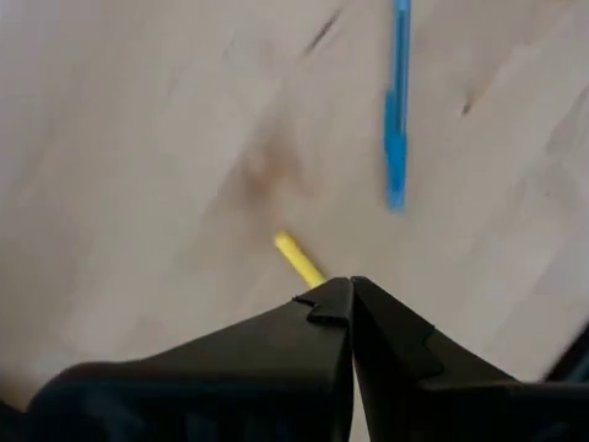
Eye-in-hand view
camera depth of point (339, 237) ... 0.23 m
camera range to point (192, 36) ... 0.21 m
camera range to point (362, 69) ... 0.22 m
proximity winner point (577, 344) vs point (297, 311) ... Point (297, 311)
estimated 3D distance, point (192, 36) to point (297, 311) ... 0.18 m
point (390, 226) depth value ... 0.23 m
